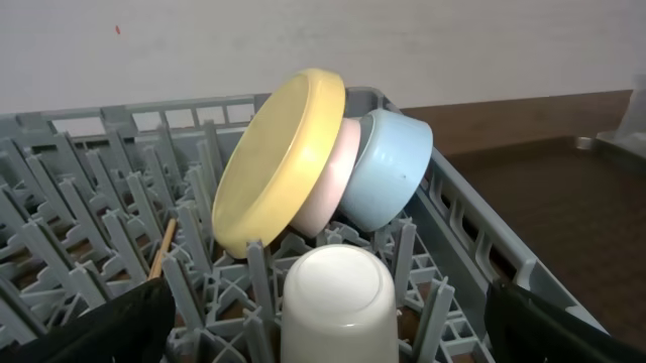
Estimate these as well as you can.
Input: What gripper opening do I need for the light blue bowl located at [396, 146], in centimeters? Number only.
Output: 5.2
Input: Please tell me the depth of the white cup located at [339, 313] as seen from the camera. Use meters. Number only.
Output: 0.154
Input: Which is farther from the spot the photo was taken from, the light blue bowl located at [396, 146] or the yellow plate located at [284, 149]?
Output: light blue bowl
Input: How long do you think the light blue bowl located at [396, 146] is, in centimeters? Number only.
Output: 10.3
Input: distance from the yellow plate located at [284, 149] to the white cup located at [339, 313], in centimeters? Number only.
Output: 11.7
